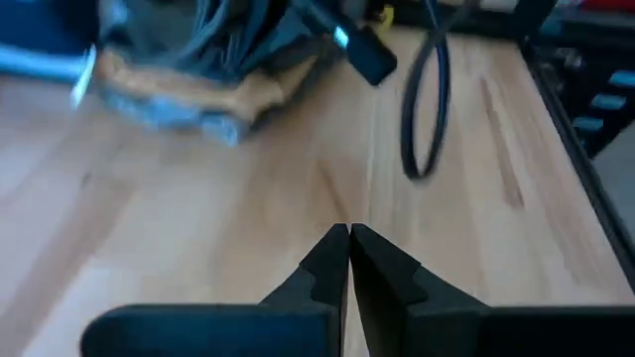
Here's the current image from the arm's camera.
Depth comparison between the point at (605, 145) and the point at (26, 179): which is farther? It would be the point at (605, 145).
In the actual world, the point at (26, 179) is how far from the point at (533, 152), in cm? Somewhere around 47.8 centimeters.
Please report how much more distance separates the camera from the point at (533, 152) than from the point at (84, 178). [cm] 5.5 centimeters.
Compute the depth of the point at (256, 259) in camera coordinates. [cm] About 23.6 centimeters from the camera.
